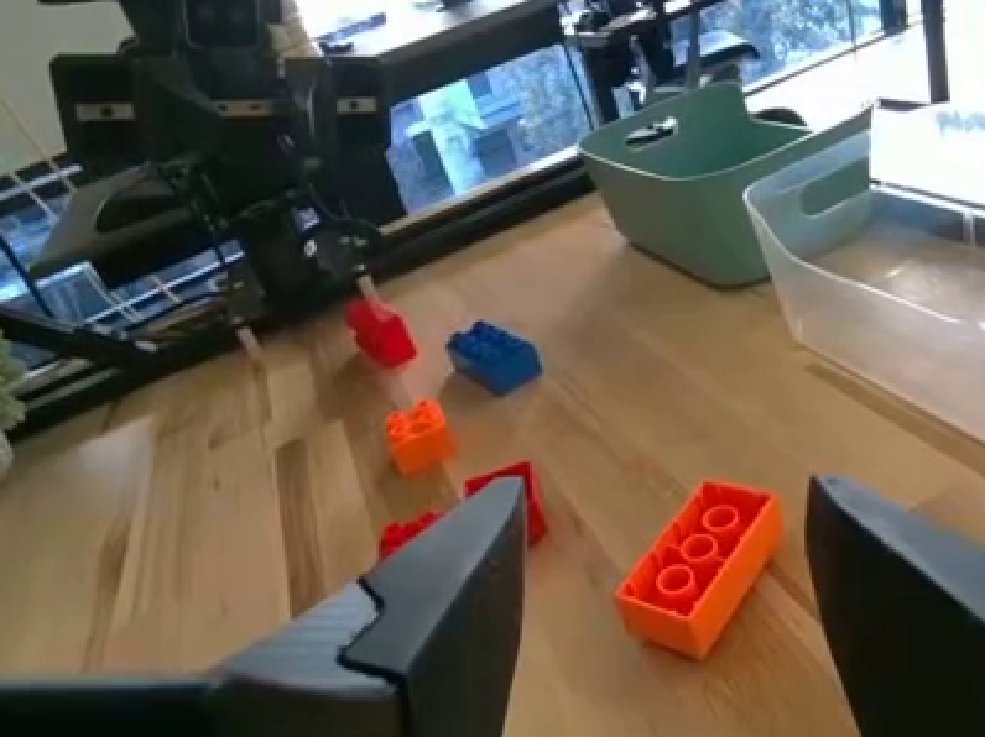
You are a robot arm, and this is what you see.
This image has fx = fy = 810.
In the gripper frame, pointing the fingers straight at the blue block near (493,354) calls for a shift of 7.4 centimetres left and 10.3 centimetres down.
